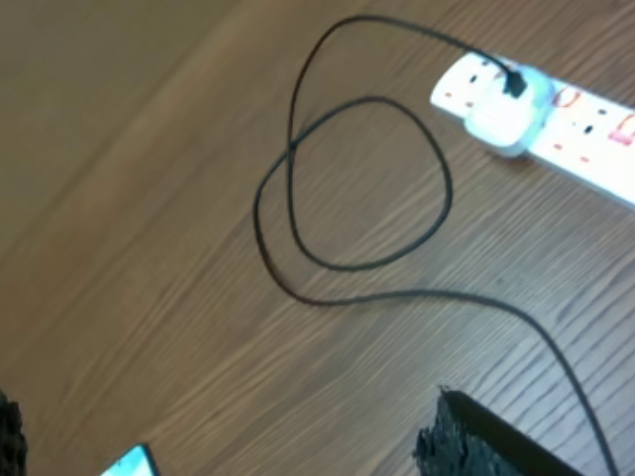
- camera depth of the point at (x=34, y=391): 0.742 metres
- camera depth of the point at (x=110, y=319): 0.714 metres
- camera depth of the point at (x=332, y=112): 0.649 metres
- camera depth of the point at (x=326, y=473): 0.542 metres
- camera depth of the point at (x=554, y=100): 0.520 metres
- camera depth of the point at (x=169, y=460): 0.619 metres
